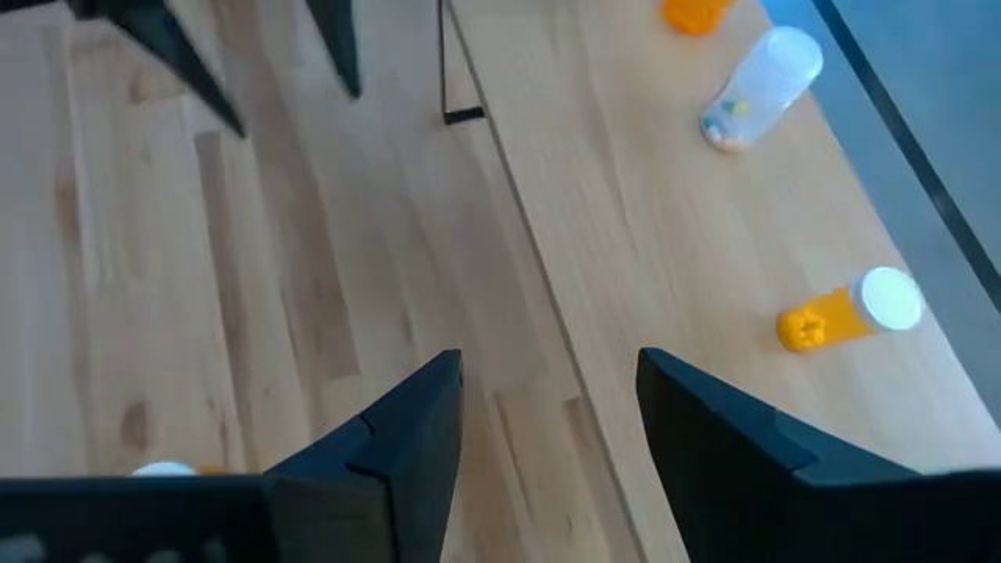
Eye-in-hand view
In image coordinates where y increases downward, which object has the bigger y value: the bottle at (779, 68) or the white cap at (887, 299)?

the white cap

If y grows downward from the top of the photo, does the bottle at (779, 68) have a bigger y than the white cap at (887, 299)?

no

